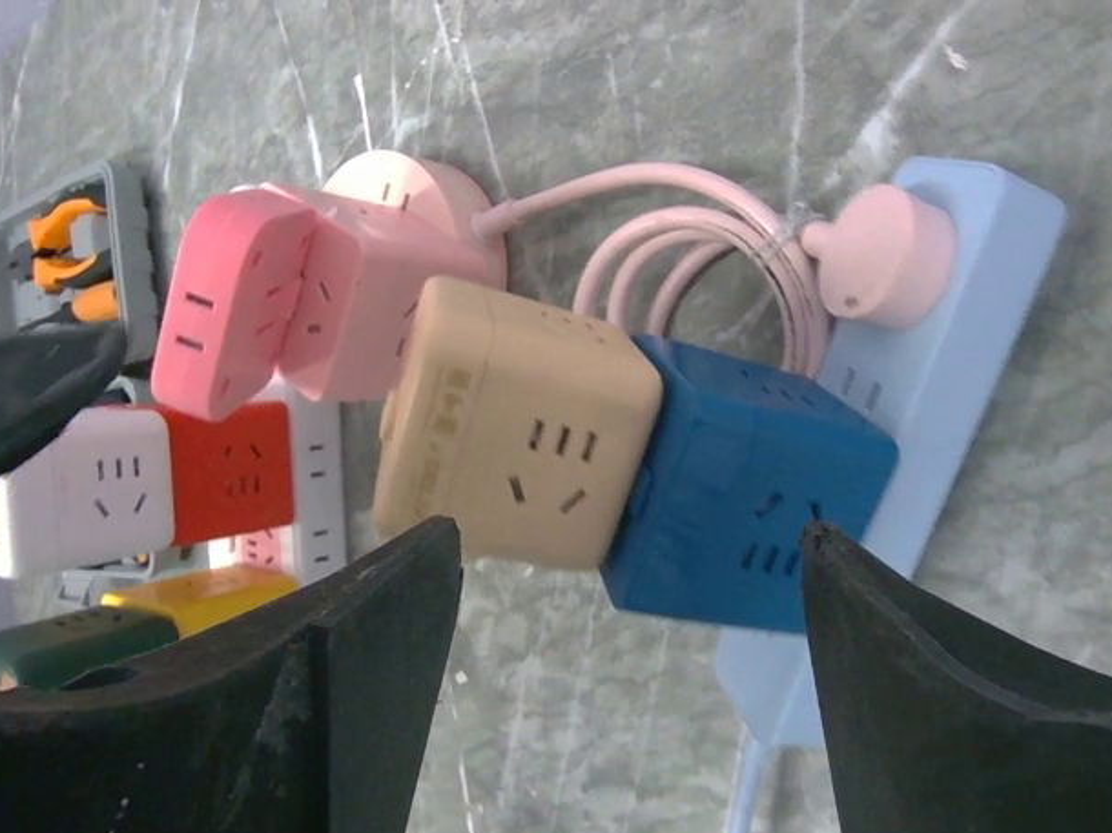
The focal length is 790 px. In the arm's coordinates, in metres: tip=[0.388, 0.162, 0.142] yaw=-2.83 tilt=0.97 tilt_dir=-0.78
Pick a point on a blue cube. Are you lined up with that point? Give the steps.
Blue cube: pixel (770, 460)
Spot straight below the gripper: (749, 502)
Gap right in the image ≈ 0.004 m
Gap up in the image ≈ 0.009 m
Image right, in the arm's axes = (cos(yaw), sin(yaw)) = (cos(-2.83), sin(-2.83)) = (-0.952, -0.307)
Image up, in the arm's axes = (-sin(yaw), cos(yaw)) = (0.307, -0.952)
Move = gap right × image right + gap up × image up = 0.004 × (-0.952, -0.307) + 0.009 × (0.307, -0.952) = (-0.001, -0.010) m
Target = tip + move = (0.388, 0.162) + (-0.001, -0.010) = (0.387, 0.152) m
Length of the move = √((-0.001)² + (-0.010)²) = 0.010 m
Lined up (within 0.02 m)? 0.010 < 0.02, so yes
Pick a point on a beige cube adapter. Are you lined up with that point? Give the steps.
Beige cube adapter: pixel (522, 409)
Spot straight below the gripper: (749, 502)
Gap right in the image ≈ -0.037 m
Gap up in the image ≈ 0.022 m
Image right, in the arm's axes = (cos(yaw), sin(yaw)) = (cos(-2.83), sin(-2.83)) = (-0.952, -0.307)
Image up, in the arm's axes = (-sin(yaw), cos(yaw)) = (0.307, -0.952)
Move = gap right × image right + gap up × image up = -0.037 × (-0.952, -0.307) + 0.022 × (0.307, -0.952) = (0.042, -0.010) m
Target = tip + move = (0.388, 0.162) + (0.042, -0.010) = (0.430, 0.152) m
Length of the move = √(0.042² + (-0.010)²) = 0.043 m
Lined up (within 0.02 m)? 0.043 ≥ 0.02, so no
